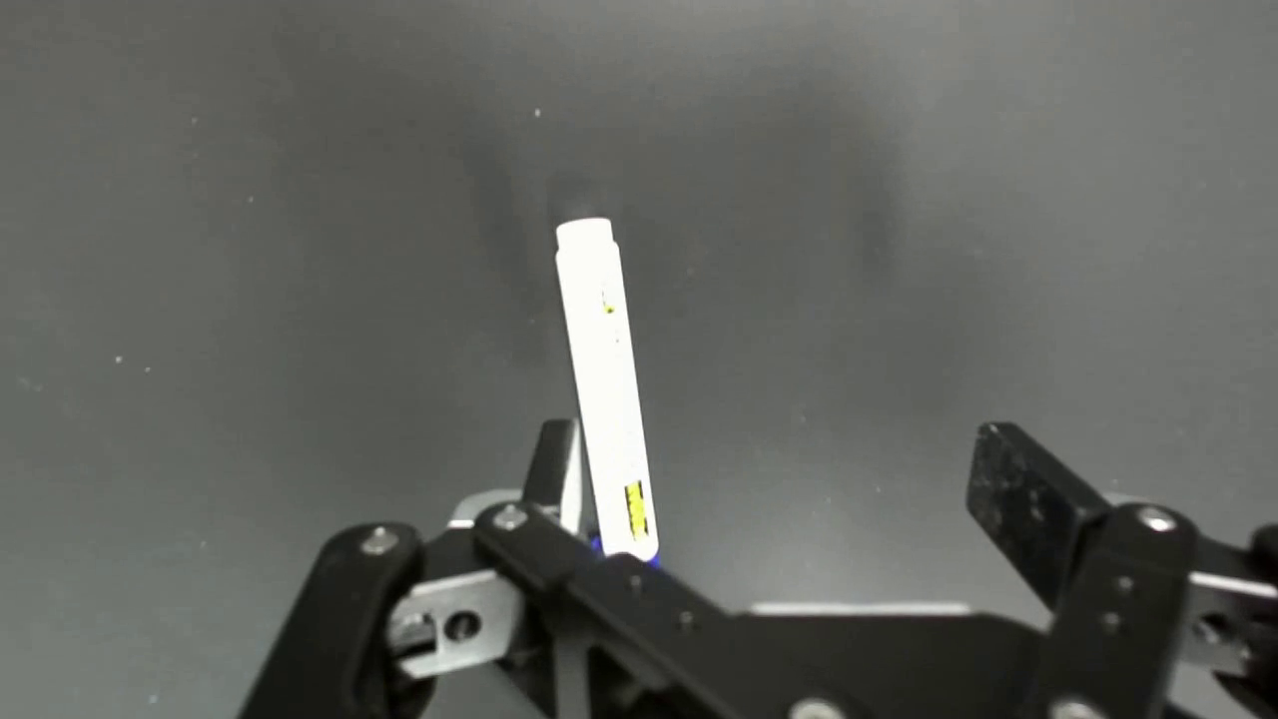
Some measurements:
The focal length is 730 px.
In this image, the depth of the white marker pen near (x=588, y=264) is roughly 17.8 centimeters.
